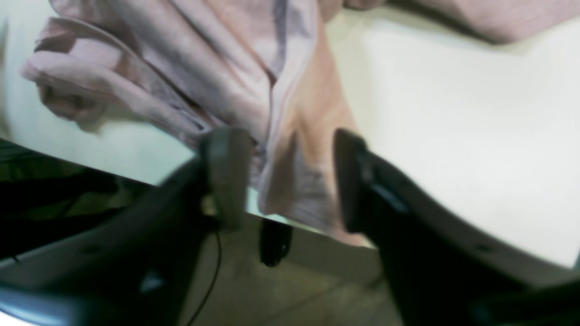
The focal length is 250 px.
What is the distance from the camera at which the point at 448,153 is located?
0.158 meters

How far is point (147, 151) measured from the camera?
24.0cm

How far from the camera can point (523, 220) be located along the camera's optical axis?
0.497 feet

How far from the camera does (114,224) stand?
0.205ft

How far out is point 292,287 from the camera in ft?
3.345

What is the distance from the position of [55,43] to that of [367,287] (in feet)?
3.435

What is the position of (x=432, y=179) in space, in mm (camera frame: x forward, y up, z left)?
(163, -10, -93)

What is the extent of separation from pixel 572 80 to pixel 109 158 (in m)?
0.367

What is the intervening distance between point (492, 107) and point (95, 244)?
0.196 m

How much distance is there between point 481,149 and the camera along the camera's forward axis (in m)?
0.153

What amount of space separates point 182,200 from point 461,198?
16.6 cm

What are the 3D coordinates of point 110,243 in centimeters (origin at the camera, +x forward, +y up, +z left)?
(5.6, -1.8, 4.1)

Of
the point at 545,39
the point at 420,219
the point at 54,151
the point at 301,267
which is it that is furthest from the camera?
the point at 301,267

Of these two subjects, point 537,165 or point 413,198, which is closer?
point 413,198

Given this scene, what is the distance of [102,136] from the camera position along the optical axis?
253mm

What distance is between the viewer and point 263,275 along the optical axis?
1050 millimetres

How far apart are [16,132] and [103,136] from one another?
0.475 ft

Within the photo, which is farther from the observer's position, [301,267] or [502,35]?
[301,267]

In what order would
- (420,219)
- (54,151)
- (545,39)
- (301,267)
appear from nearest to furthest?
1. (420,219)
2. (545,39)
3. (54,151)
4. (301,267)

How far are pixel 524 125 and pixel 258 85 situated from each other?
160mm

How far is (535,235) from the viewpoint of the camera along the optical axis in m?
0.151

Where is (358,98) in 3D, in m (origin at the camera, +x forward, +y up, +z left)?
(0.169, 0.045, -0.046)

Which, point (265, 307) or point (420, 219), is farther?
point (265, 307)
